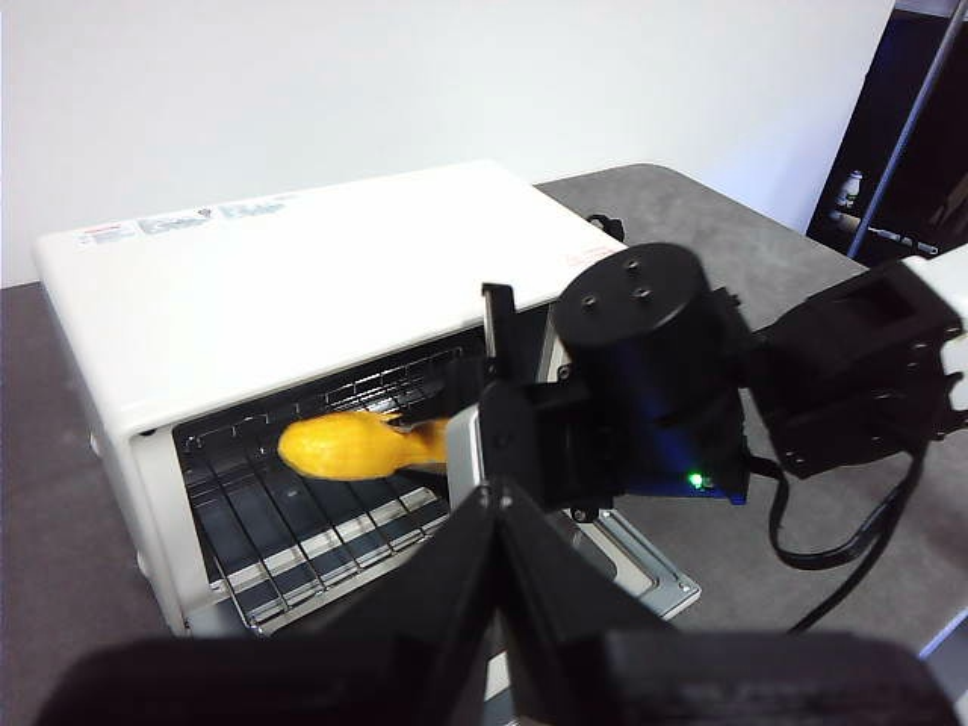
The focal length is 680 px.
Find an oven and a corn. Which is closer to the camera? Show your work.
Oven: pixel (304, 273), depth ~ 42.5 cm
Corn: pixel (350, 445), depth ~ 37.4 cm
Comparison: 37.4 < 42.5
Closer to the camera: corn
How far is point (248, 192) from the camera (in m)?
0.81
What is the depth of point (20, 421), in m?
0.57
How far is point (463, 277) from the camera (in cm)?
44.1
